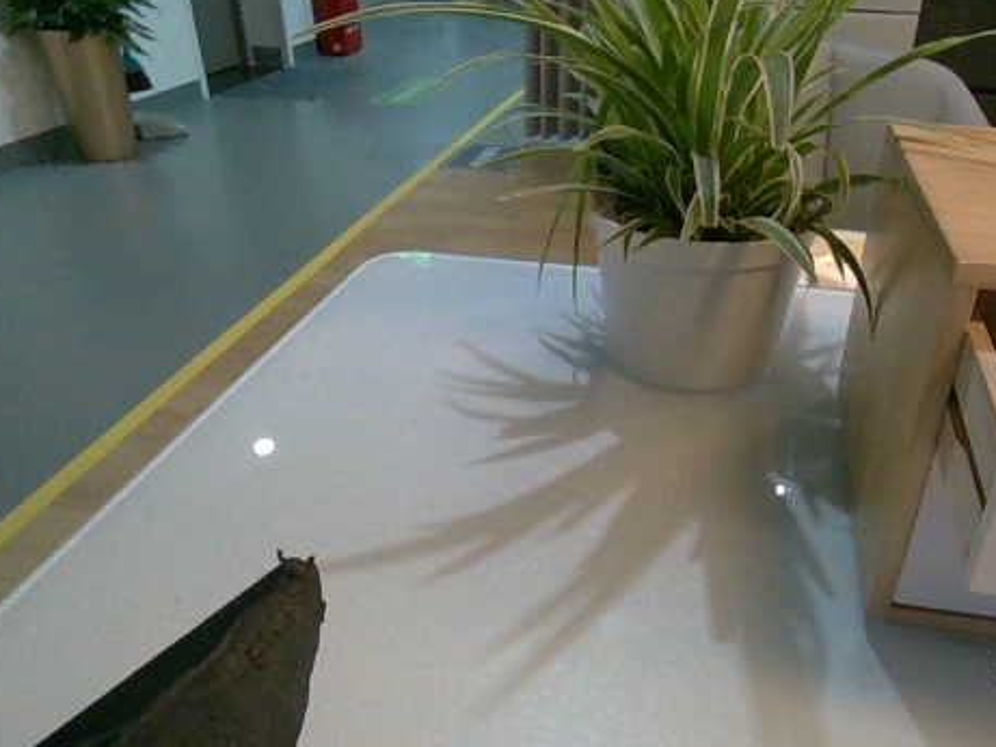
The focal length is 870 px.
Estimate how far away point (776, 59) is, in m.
0.501
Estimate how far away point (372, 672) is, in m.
0.436
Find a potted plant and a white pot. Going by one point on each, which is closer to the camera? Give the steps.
Potted plant: at (707, 104), depth: about 55.5 cm
White pot: at (692, 309), depth: about 63.1 cm
Comparison: 55.5 < 63.1
Closer to the camera: potted plant
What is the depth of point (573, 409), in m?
0.663
